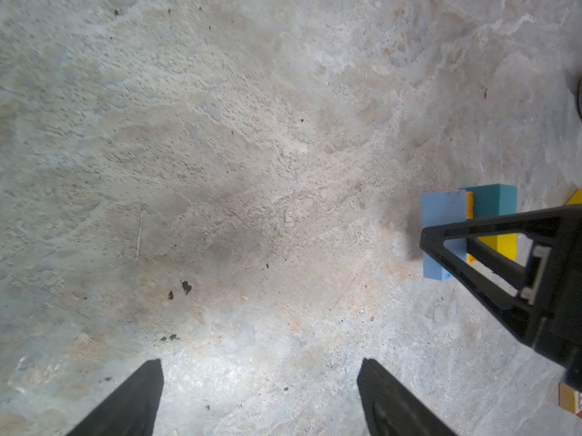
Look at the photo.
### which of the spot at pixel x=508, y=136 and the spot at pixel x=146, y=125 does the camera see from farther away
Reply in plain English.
The spot at pixel x=508, y=136 lies farther out.

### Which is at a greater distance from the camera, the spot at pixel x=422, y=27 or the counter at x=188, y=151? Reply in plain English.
The spot at pixel x=422, y=27 is the farther one.

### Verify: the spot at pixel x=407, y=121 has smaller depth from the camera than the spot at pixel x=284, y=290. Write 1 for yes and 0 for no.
0

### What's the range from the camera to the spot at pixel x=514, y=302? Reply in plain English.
Approximately 140 millimetres.

